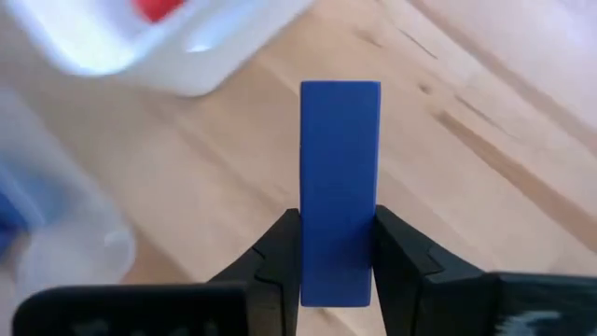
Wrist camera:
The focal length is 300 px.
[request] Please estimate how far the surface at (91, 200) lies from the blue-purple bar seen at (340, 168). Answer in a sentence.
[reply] They're about 7.4 inches apart.
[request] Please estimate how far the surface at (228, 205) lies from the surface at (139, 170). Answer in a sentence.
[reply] They're about 2.5 inches apart.
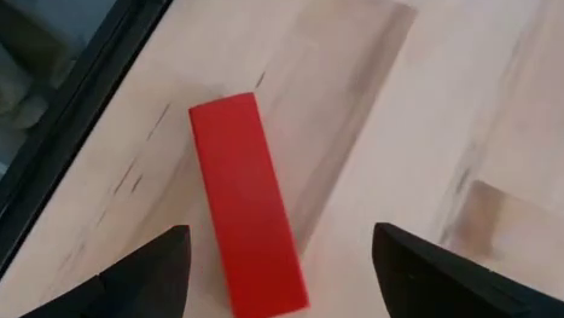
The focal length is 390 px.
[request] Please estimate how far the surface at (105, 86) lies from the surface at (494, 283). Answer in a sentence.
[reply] They're about 5.7 inches apart.
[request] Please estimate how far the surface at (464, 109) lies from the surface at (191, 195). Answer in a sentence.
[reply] They're about 4.3 inches apart.
